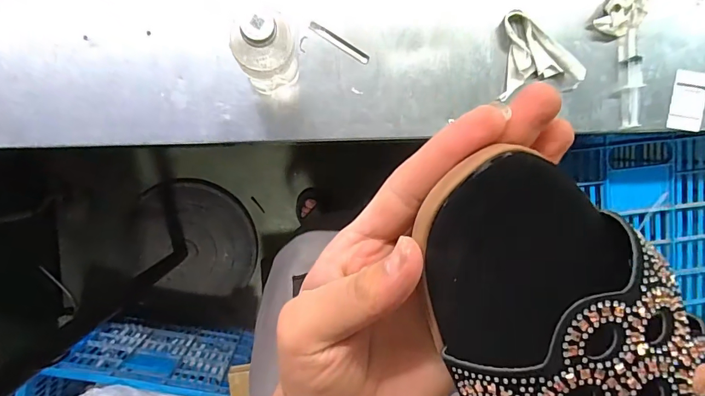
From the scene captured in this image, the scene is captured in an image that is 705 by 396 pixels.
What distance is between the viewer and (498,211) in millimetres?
149

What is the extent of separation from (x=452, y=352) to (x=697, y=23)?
67.2cm

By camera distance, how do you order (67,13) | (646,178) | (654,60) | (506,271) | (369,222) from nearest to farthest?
(506,271)
(369,222)
(67,13)
(654,60)
(646,178)

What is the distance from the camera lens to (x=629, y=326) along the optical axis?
0.138 m

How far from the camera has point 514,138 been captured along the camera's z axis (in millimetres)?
159

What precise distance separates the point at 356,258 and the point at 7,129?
56.0 cm

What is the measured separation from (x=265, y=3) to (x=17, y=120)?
34.0 centimetres

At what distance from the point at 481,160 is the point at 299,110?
42.7 centimetres

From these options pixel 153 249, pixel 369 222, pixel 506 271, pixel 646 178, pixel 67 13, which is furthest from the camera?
pixel 153 249

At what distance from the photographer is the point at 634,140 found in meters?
0.664

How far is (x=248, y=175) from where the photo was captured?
1.281m

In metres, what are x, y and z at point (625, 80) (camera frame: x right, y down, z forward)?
(0.380, -0.163, 0.575)

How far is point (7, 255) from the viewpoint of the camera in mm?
1091

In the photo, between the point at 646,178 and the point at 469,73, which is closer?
the point at 469,73

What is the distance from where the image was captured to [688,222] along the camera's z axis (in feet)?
2.407

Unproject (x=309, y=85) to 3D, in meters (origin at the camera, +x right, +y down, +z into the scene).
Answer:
(-0.056, -0.147, 0.542)

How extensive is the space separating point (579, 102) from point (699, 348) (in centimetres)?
50.9

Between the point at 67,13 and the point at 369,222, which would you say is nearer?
the point at 369,222

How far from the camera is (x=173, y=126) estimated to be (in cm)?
52.5

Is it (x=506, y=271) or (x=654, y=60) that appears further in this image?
(x=654, y=60)

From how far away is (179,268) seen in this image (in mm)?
1209

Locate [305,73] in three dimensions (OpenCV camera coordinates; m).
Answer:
(-0.062, -0.162, 0.539)

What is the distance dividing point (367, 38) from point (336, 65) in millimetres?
53
